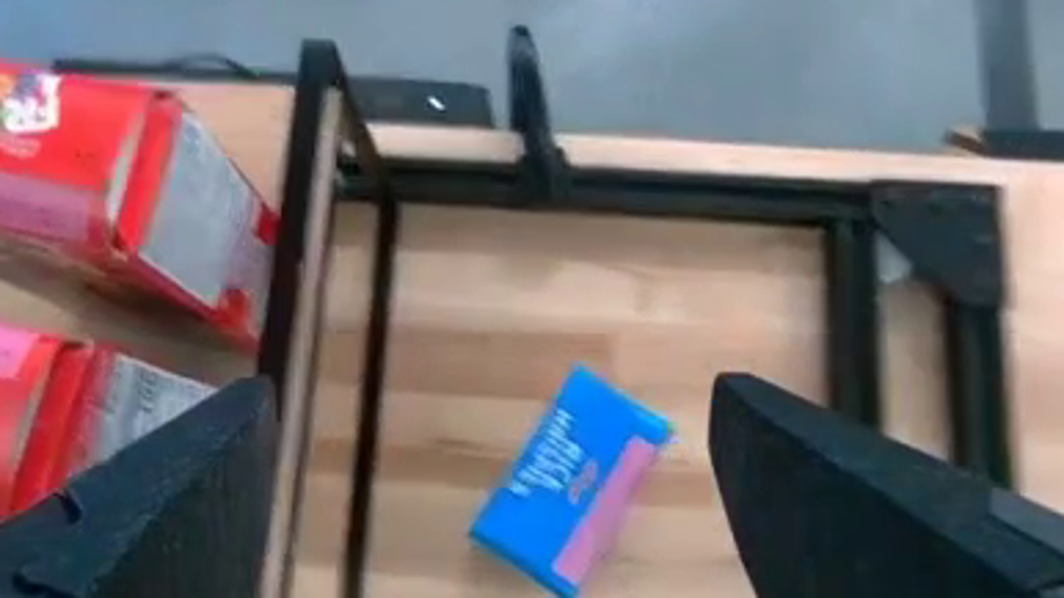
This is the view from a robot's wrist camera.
(1) In the real world, how wide is the blue cereal box at pixel x=552, y=516? Answer in a sentence.
Solution: My estimate is 0.04 meters.
(2) Before I go further, how long is the blue cereal box at pixel x=552, y=516? Tell me briefly.
Solution: Around 0.07 meters long.
(3) the depth at the blue cereal box at pixel x=552, y=516? Answer in a sentence.
Solution: That's 0.30 meters.
